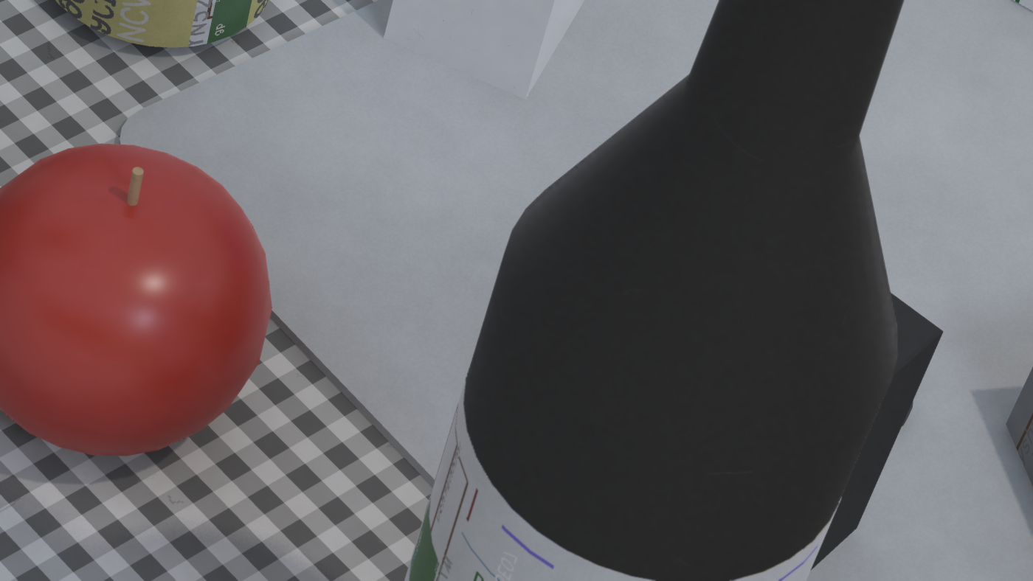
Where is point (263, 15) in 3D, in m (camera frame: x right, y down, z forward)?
(-0.067, -0.073, 0.999)

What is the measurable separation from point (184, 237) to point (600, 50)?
195mm

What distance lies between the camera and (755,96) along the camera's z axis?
2.113 feet

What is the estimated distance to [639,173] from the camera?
2.195 feet

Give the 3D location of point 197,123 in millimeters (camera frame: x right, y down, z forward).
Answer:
(-81, -43, 964)

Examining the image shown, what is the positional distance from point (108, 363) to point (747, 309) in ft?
0.73

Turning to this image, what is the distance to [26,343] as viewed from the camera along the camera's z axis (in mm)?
847

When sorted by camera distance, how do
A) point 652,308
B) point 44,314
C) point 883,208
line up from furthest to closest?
point 883,208
point 44,314
point 652,308

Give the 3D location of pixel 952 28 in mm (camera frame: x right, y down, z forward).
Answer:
(121, -73, 1048)

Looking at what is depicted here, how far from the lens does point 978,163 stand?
3.325 feet

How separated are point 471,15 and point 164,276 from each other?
0.17m

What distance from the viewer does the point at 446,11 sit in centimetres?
98.4

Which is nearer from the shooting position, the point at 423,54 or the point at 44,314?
the point at 44,314

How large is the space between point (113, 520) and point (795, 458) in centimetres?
24.3

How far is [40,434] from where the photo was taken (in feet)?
2.85

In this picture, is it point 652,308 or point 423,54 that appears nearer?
point 652,308

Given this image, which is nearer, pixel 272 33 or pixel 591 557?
pixel 591 557

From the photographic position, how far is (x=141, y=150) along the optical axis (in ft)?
2.86

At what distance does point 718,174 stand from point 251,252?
0.756ft

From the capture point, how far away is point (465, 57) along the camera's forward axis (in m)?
0.99

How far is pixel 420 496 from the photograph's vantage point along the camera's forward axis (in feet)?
2.96

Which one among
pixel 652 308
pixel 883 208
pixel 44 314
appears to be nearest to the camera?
pixel 652 308

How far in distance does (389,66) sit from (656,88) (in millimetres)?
72
